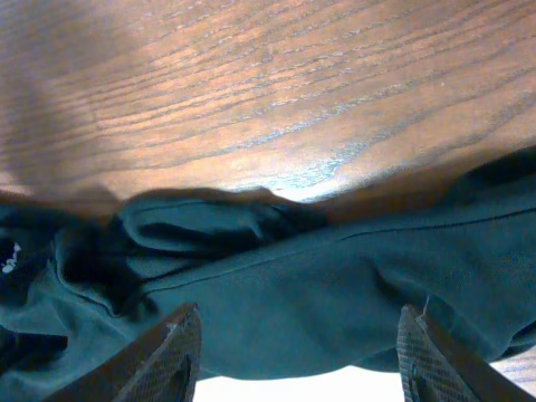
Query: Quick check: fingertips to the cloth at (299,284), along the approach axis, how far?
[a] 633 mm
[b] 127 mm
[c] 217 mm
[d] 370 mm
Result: [b] 127 mm
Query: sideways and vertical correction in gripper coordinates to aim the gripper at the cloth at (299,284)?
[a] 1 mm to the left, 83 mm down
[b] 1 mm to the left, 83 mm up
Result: [a] 1 mm to the left, 83 mm down
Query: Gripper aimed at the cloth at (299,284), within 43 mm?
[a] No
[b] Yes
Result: [a] No
